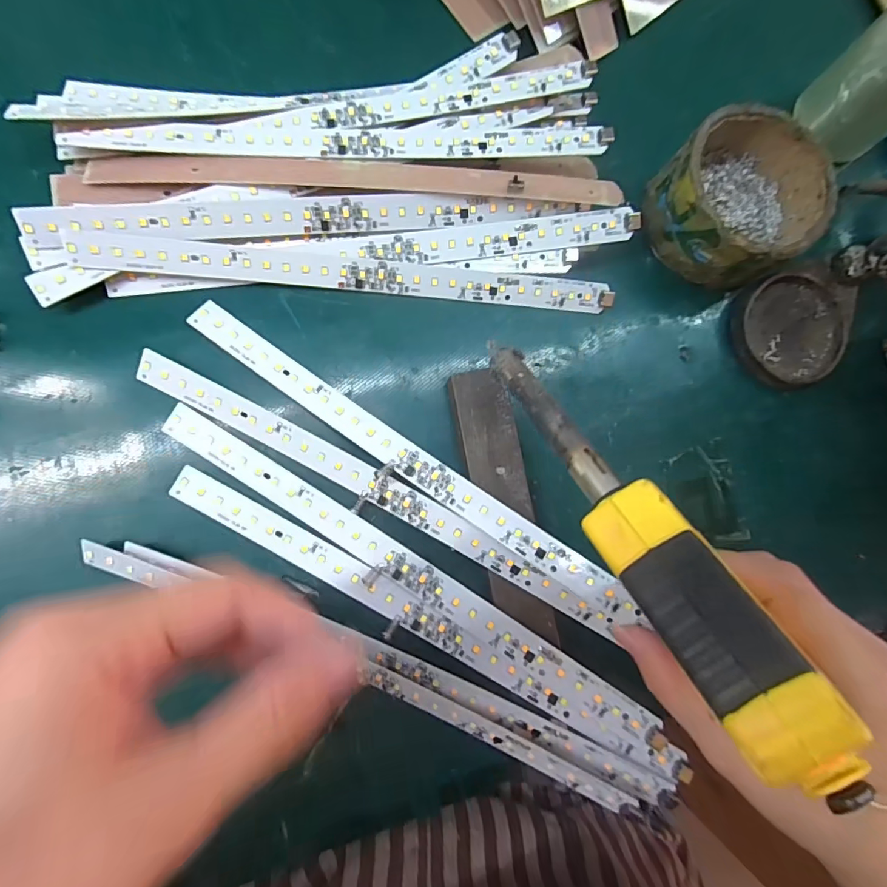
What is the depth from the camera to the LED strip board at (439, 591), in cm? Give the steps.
Edge pixels: (166, 418), (659, 751)
True size across the line of sight ≈ 29.8 cm
Size in pixels = √((659 − 166)² + (751 − 418)²) = 595 px
Focal length ≈ 470 px
Distance = focal length × true size ÷ size in pixels = 470 × 29.8 ÷ 595 = 23.5 cm
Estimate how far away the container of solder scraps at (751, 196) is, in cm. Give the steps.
Edge pixels: (808, 132), (670, 270)
True size across the line of sight ≈ 11.3 cm
Size in pixels = √((808 − 670)² + (270 − 132)²) = 195 px
Distance = focal length × true size ÷ size in pixels = 470 × 11.3 ÷ 195 = 27.2 cm
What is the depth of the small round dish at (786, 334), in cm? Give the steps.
Edge pixels: (729, 327), (851, 327)
True size across the line of sight ≈ 7.3 cm
Size in pixels = 851 − 729 = 122 px
Distance = focal length × true size ÷ size in pixels = 470 × 7.3 ÷ 122 = 28.1 cm
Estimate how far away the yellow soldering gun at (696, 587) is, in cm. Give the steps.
Edge pixels: (491, 350), (870, 805)
True size across the line of sight ≈ 20.7 cm
Size in pixels = √((870 − 491)² + (805 − 350)²) = 592 px
Distance = focal length × true size ÷ size in pixels = 470 × 20.7 ÷ 592 = 16.4 cm
